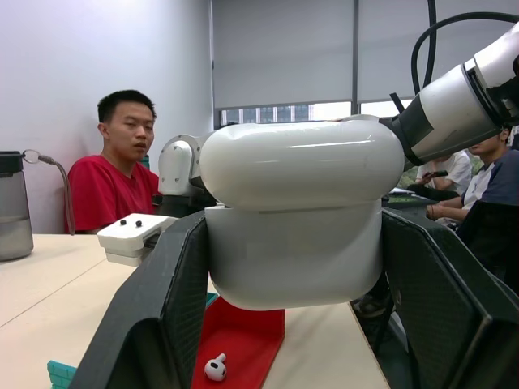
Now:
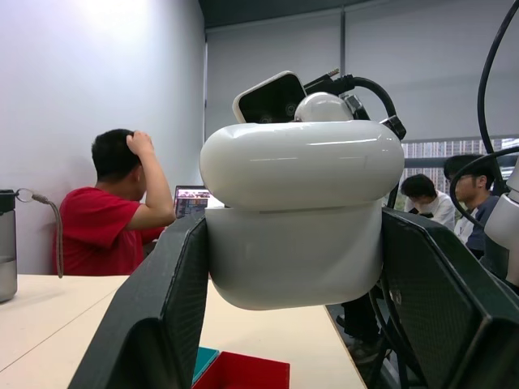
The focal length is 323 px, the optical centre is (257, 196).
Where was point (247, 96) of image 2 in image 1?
moved
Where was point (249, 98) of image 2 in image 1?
moved
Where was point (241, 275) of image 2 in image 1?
moved
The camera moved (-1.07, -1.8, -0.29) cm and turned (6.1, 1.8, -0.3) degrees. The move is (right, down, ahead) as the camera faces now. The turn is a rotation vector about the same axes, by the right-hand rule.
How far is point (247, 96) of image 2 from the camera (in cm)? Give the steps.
Same point in image 1: it moved, so can't triangulate
Estimated depth: about 22.3 cm
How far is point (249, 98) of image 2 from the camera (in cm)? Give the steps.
Same point in image 1: it moved, so can't triangulate
Estimated depth: about 22.2 cm
